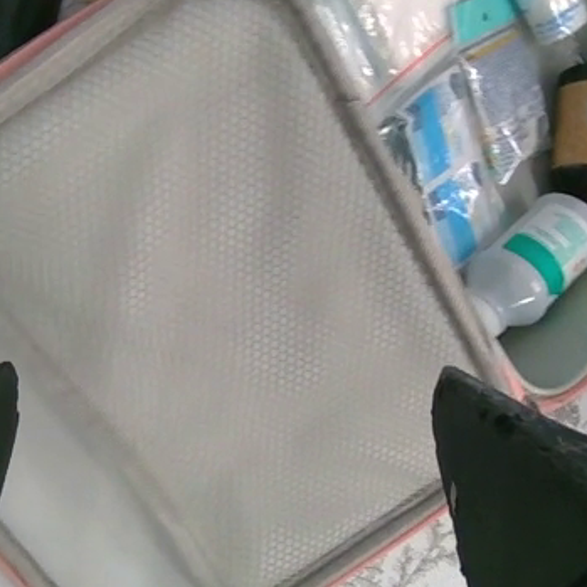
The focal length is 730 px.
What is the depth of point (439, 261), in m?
0.288
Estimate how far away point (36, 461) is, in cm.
29.0
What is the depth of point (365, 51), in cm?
33.9
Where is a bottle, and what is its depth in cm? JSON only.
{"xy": [525, 271], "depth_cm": 36.6}
